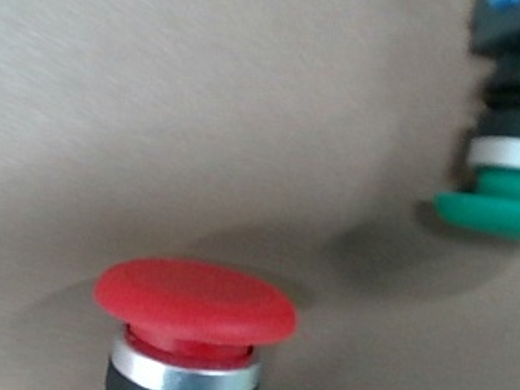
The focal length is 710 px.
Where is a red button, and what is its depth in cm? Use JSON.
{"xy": [187, 312], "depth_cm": 12.9}
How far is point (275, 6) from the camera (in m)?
0.150
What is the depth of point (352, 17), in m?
0.152
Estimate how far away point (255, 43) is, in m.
0.150
